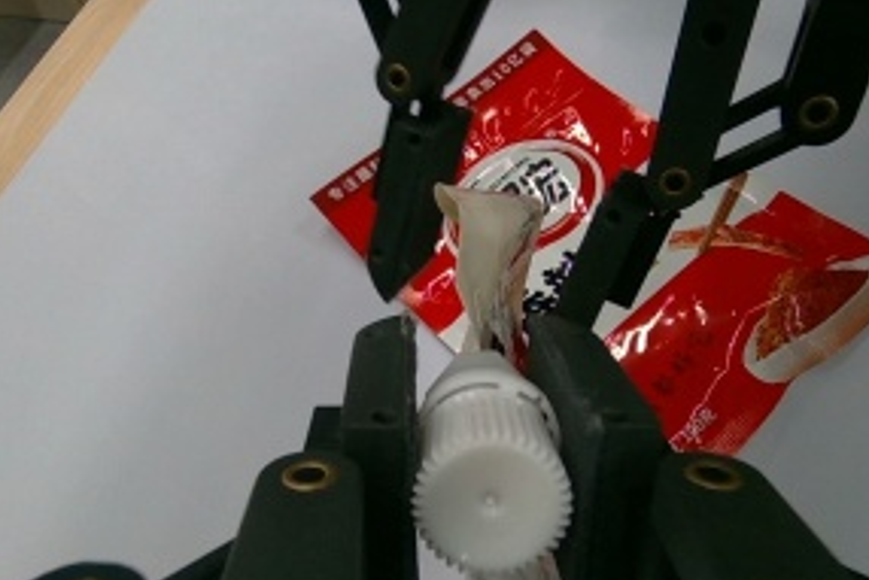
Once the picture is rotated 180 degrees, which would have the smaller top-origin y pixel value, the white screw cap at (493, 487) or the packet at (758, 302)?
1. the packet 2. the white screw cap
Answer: 2. the white screw cap
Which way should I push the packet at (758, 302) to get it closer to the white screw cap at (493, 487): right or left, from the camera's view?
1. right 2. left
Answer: 2. left
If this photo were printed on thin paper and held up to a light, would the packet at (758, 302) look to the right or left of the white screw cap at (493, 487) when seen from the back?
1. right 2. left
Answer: 2. left
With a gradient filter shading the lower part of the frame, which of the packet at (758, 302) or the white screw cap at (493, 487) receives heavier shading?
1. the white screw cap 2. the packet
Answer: 1. the white screw cap
